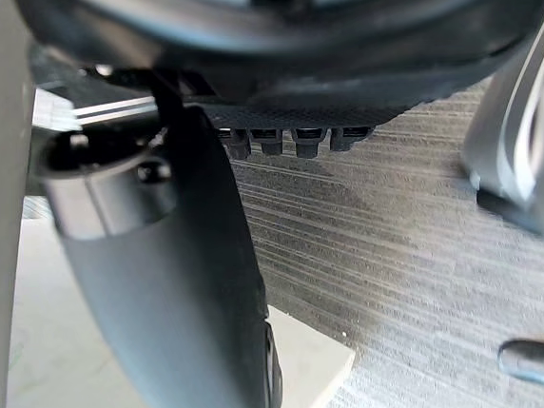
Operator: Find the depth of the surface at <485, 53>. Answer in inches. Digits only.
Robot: 1.9
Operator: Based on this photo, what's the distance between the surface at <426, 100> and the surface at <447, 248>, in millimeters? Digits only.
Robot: 570
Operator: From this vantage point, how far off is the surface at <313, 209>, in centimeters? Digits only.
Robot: 68.6
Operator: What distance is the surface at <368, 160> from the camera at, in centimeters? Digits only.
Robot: 61.3
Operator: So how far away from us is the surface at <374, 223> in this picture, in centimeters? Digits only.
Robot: 60.5
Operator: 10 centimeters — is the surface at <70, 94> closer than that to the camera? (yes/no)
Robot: Yes
